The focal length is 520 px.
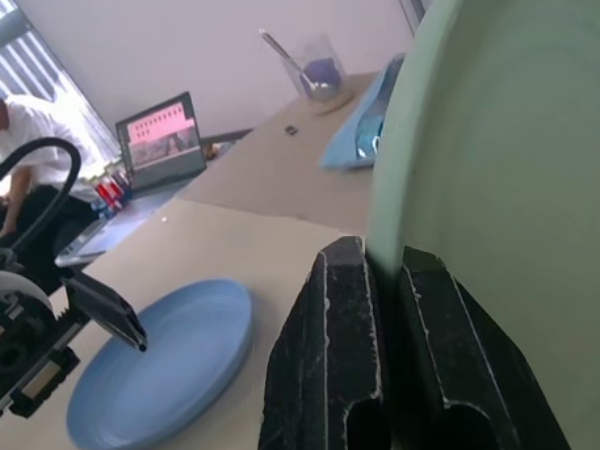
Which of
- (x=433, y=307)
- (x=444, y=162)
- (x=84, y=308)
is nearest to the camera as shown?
(x=433, y=307)

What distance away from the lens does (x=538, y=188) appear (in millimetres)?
132

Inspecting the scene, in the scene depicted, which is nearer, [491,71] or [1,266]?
[491,71]

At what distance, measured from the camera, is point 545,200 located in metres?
0.133

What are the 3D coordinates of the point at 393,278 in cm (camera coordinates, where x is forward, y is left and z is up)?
(8.0, -1.4, -0.8)

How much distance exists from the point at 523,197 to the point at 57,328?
239 mm

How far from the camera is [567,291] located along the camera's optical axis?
0.457 ft

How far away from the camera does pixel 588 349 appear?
0.143 m

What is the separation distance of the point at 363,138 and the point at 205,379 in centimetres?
32.9

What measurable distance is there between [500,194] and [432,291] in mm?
61

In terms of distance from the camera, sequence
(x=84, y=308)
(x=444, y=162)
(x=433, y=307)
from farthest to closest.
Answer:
(x=84, y=308) > (x=444, y=162) > (x=433, y=307)

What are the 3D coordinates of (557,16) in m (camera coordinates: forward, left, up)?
(0.129, -0.068, 0.055)

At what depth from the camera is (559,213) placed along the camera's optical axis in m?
0.137

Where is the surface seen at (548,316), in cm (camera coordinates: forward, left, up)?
(13.4, -6.5, -2.4)

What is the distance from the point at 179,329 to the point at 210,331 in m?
0.047

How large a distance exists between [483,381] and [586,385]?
100 millimetres

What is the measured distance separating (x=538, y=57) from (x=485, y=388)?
0.333ft

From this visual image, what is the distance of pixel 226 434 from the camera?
0.397 metres

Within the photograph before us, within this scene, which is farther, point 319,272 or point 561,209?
point 561,209

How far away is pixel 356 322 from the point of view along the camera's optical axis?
0.068m

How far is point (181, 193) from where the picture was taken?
899mm

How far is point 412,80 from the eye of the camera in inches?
3.24
